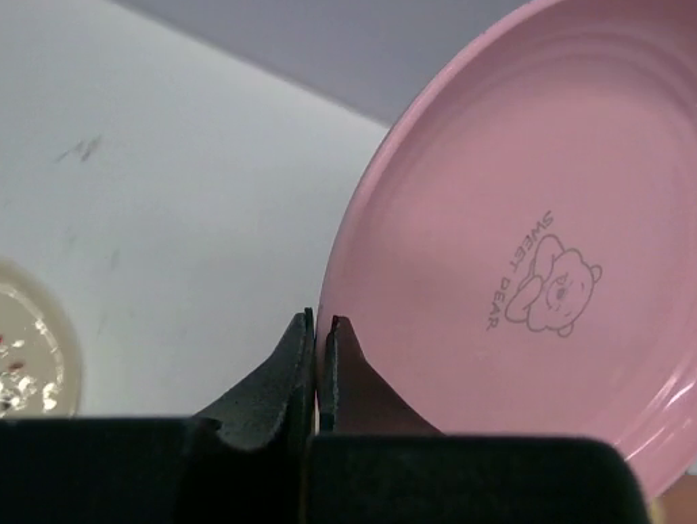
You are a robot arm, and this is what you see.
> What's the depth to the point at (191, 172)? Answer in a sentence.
From the viewpoint of this photo, the point at (191, 172) is 51.2 centimetres away.
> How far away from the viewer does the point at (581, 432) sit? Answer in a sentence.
The z-distance from the camera to the point at (581, 432) is 21.5 centimetres.
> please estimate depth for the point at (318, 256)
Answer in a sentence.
The point at (318, 256) lies at roughly 54.8 centimetres from the camera.
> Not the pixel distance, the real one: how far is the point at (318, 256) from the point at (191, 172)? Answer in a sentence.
The distance of the point at (318, 256) from the point at (191, 172) is about 15.0 centimetres.
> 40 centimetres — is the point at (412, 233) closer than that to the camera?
Yes.
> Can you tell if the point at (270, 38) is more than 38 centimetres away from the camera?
Yes.
